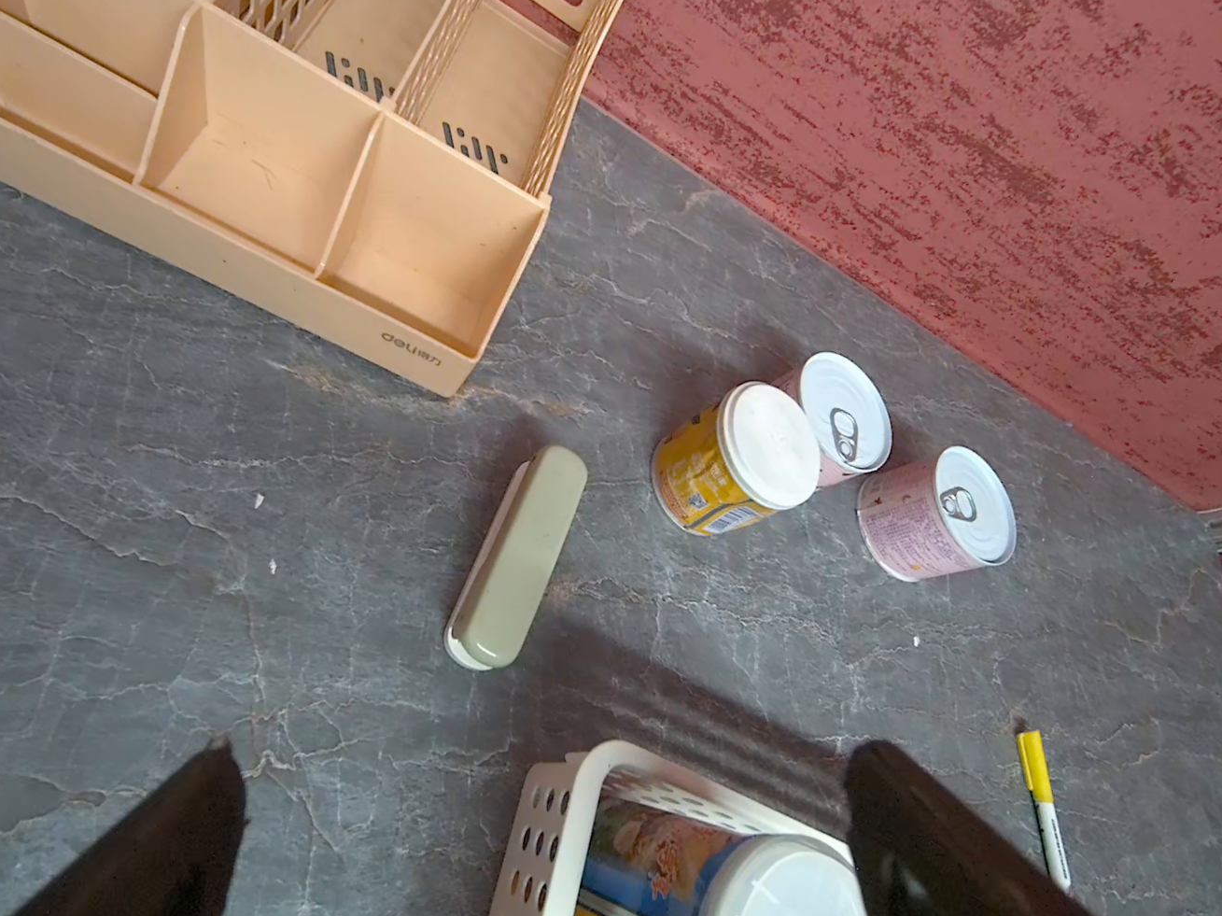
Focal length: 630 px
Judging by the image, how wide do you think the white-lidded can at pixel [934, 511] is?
roughly 9.7 cm
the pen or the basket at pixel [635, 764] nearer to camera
The closer one is the basket.
